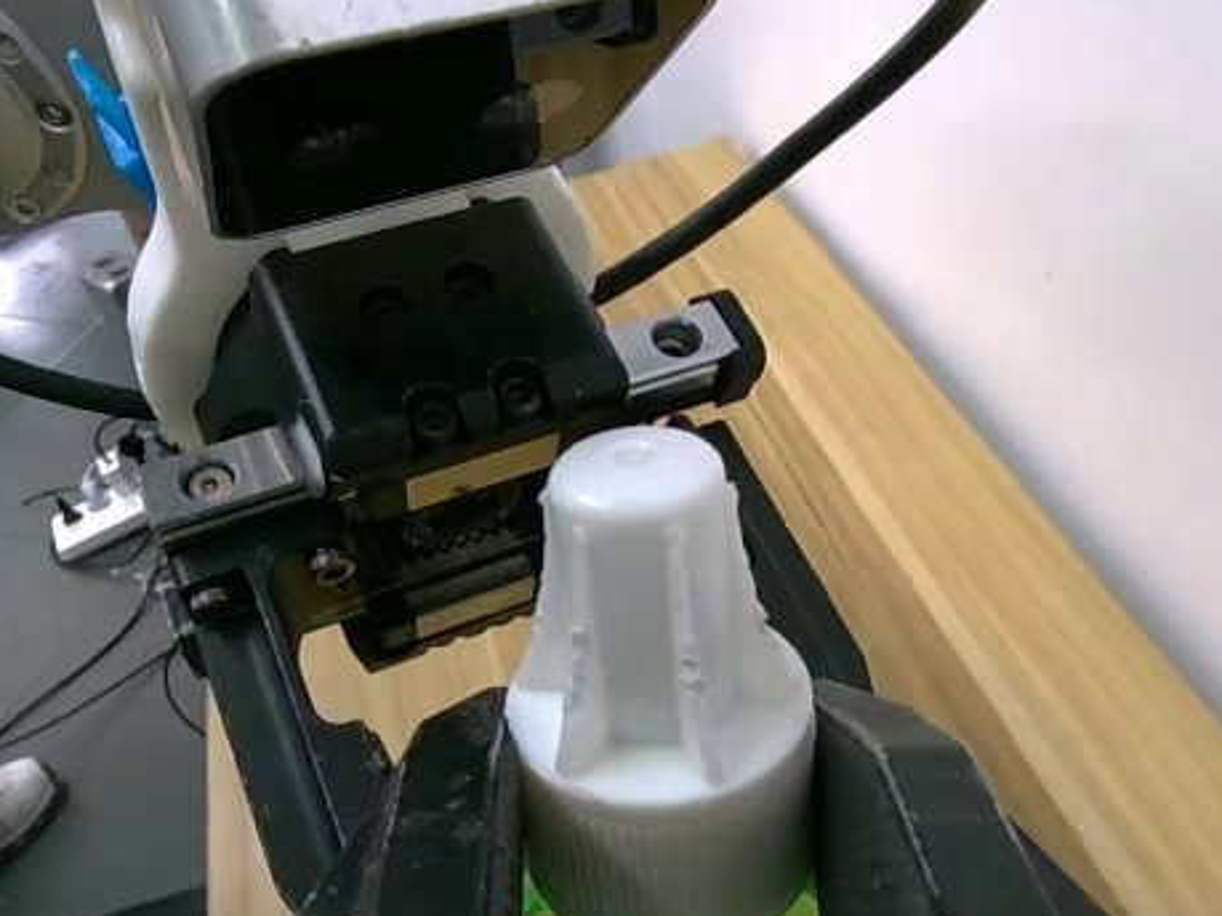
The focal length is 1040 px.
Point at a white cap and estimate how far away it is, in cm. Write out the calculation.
Pixel: (658, 704)
Edges: (509, 693), (810, 693)
Size in pixels = 810 - 509 = 301 px
Actual size ≈ 2.5 cm
Depth = focal length * actual size / size in pixels = 1040 * 2.5 / 301 = 8.6 cm
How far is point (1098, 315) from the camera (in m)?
0.343
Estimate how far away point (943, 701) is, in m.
0.340
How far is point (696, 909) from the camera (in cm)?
8.5
